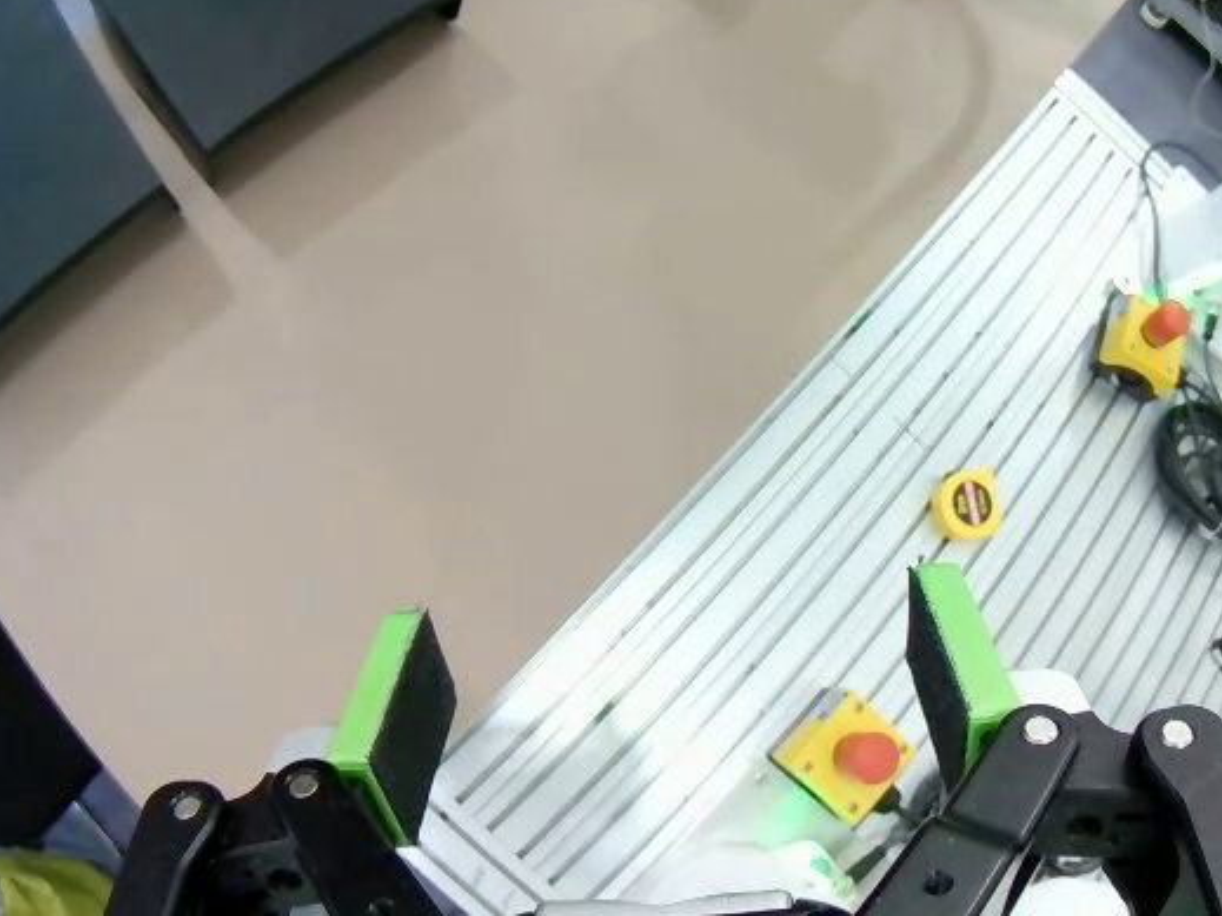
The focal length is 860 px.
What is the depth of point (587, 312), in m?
0.551
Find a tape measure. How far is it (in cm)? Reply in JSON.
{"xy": [968, 502], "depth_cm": 68.9}
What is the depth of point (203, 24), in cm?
48.0
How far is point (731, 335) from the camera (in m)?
0.564
